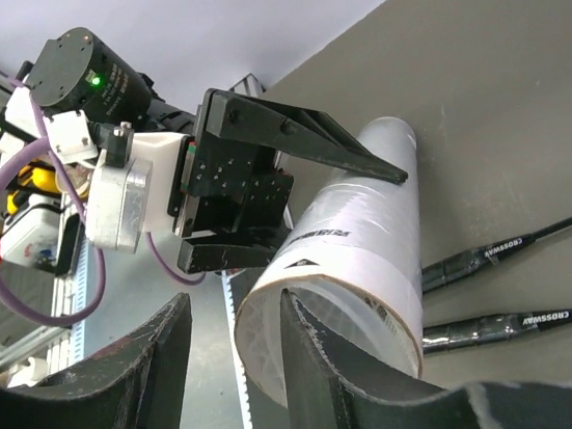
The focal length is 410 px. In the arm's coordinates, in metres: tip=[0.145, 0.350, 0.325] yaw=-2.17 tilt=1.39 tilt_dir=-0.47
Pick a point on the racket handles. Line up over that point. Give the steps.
Racket handles: pixel (497, 250)
Where the gripper would land: (245, 304)
Error right in the picture ≈ 0.080 m
Error up in the picture ≈ 0.113 m
Picture right, in the arm's axes = (cos(yaw), sin(yaw)) = (cos(-2.17), sin(-2.17)) = (-0.564, -0.826)
Picture up, in the arm's axes = (-sin(yaw), cos(yaw)) = (0.826, -0.564)
Move = error right × picture right + error up × picture up = 0.080 × (-0.564, -0.826) + 0.113 × (0.826, -0.564) = (0.048, -0.130) m
Goal = tip + move = (0.145, 0.350) + (0.048, -0.130) = (0.193, 0.220) m
Length of the move = √(0.048² + (-0.130)²) = 0.139 m
Lined up before the move (within 0.02 m)? 0.139 ≥ 0.02, so no
